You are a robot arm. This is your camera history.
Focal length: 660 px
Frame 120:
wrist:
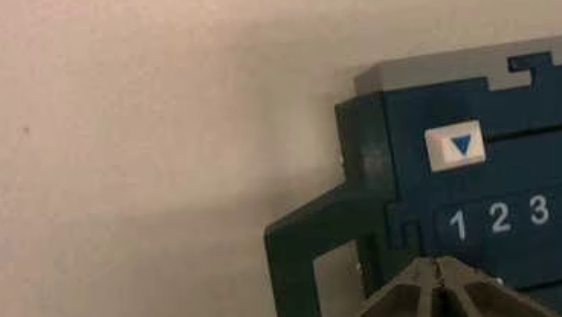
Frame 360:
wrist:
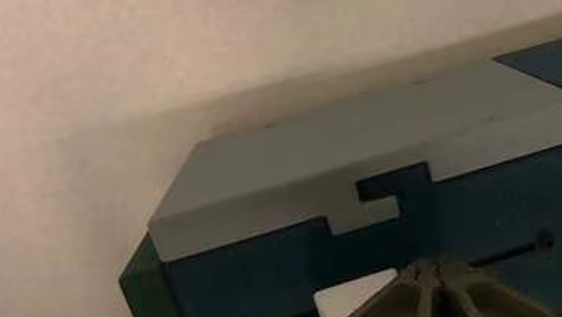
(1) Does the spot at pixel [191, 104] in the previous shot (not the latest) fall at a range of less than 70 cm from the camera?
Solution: Yes.
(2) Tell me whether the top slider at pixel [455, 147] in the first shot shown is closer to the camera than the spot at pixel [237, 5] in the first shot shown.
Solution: Yes.
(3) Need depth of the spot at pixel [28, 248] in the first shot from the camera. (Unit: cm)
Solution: Looking through the camera, the spot at pixel [28, 248] in the first shot is about 31.2 cm away.
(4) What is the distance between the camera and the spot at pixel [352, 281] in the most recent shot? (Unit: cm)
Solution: Seen from the camera, the spot at pixel [352, 281] in the most recent shot lies at a depth of 15.0 cm.
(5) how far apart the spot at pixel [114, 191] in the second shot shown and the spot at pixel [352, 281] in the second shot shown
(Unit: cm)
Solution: A string stretched from the spot at pixel [114, 191] in the second shot shown to the spot at pixel [352, 281] in the second shot shown would measure 11.5 cm.
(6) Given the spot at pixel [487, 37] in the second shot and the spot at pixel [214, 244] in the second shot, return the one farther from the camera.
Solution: Between the spot at pixel [487, 37] in the second shot and the spot at pixel [214, 244] in the second shot, the one lying at greater depth is the spot at pixel [487, 37] in the second shot.
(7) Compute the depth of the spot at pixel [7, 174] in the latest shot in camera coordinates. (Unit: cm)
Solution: The z-distance from the camera to the spot at pixel [7, 174] in the latest shot is 23.8 cm.
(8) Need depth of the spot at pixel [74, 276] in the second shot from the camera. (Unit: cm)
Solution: The spot at pixel [74, 276] in the second shot appears at a camera distance of 24.6 cm.
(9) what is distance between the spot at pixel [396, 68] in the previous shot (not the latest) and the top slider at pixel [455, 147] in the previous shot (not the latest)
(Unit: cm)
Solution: The real-world distance between the spot at pixel [396, 68] in the previous shot (not the latest) and the top slider at pixel [455, 147] in the previous shot (not the latest) is approximately 3.4 cm.
